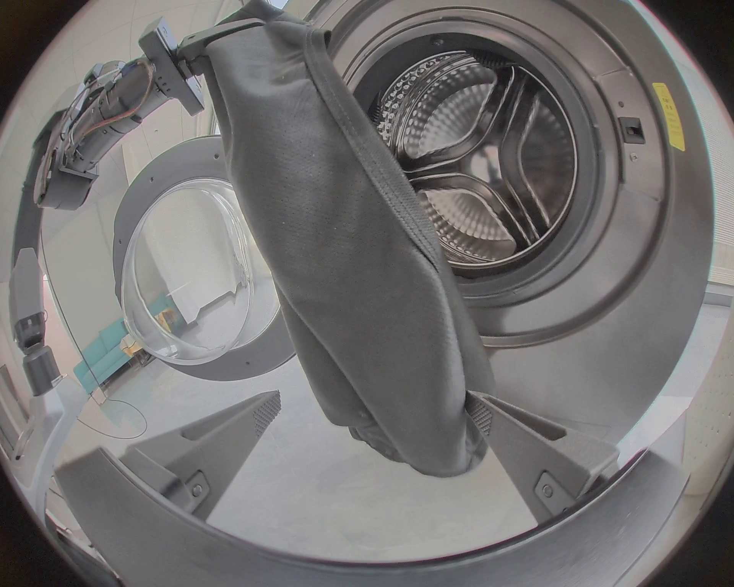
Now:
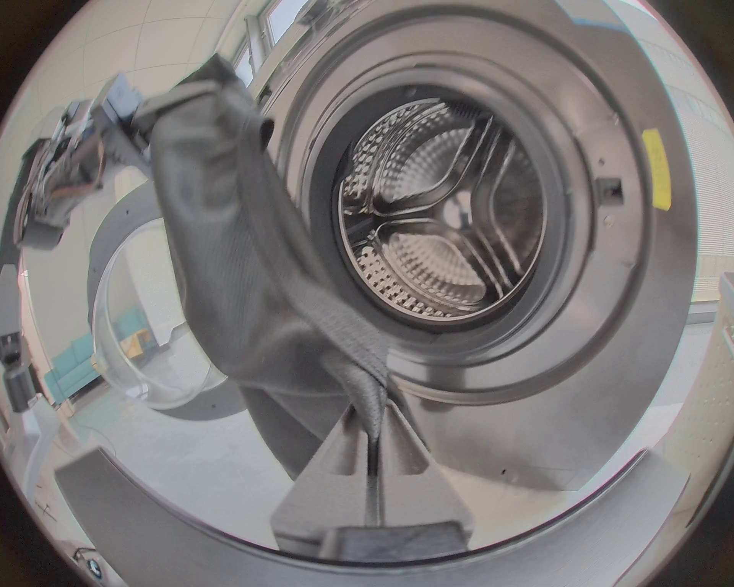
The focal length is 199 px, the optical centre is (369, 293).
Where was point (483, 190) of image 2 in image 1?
[510, 145]
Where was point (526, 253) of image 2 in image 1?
[555, 211]
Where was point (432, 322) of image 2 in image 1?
[468, 267]
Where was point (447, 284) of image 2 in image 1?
[476, 241]
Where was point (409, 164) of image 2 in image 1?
[432, 122]
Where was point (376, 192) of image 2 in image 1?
[400, 149]
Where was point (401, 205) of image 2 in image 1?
[426, 161]
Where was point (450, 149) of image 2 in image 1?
[473, 106]
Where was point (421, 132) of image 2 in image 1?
[442, 89]
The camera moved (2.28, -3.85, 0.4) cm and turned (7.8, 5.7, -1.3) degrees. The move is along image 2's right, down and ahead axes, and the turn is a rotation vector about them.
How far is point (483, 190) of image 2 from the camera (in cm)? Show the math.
Match in image 1: (510, 145)
Lens distortion: too large to triangulate
Depth by eye ≈ 35.9 cm
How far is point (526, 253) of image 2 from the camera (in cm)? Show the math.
Match in image 1: (555, 211)
Lens distortion: too large to triangulate
Depth by eye ≈ 36.2 cm
